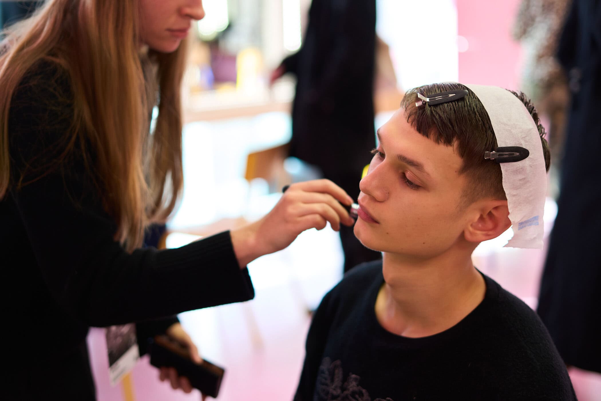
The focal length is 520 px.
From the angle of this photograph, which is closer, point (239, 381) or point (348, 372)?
point (348, 372)

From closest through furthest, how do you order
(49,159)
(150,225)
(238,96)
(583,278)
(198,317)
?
(49,159) → (150,225) → (583,278) → (198,317) → (238,96)

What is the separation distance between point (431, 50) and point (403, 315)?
3872 millimetres

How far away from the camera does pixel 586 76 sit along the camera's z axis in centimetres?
173

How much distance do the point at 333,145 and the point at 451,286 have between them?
1.25 meters

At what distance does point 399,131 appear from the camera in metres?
0.78

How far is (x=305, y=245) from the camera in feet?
11.6

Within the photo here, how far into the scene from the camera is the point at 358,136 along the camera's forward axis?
2.01 m

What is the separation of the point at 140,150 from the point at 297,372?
1428 millimetres

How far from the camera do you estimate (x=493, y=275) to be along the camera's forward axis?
2840 mm

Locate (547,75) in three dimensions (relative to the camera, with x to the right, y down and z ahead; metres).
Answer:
(1.19, -0.60, 2.51)

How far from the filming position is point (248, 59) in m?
4.01

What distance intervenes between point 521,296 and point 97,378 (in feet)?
6.63

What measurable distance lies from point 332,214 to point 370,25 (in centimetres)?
131

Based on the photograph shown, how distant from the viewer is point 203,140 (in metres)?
4.18

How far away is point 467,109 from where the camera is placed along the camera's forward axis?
0.74 meters

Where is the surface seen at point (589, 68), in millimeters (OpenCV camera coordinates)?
(945, -430, 1706)

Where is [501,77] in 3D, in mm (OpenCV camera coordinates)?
(1549, -951, 4023)

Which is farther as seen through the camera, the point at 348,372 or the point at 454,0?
the point at 454,0

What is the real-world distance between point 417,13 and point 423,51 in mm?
314

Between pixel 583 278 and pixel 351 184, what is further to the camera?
pixel 351 184

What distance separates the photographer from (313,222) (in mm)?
843

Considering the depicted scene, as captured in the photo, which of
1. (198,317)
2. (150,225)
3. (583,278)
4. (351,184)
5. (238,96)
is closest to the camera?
(150,225)
